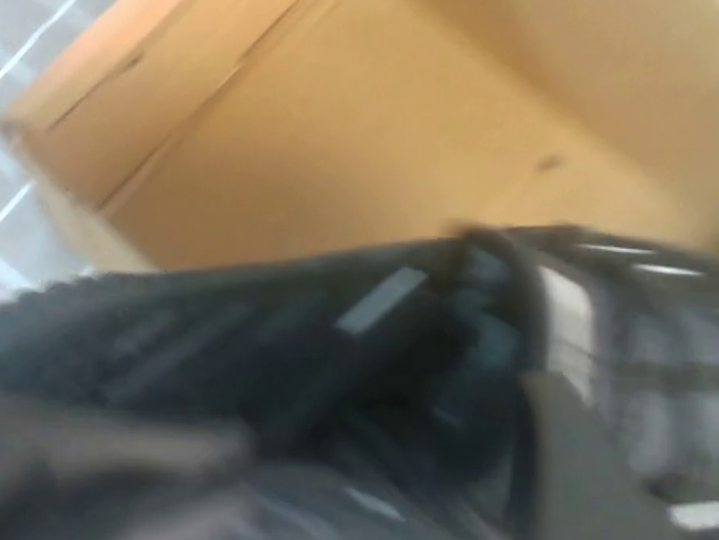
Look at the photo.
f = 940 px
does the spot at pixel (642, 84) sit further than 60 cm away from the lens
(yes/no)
No
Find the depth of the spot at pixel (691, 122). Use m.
0.416 m
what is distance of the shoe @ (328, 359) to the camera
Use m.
0.189 m
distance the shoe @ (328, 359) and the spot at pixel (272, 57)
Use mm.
304 mm
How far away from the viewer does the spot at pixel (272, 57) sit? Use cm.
46.5 cm
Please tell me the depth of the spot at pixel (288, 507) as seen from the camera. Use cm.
17.9 cm
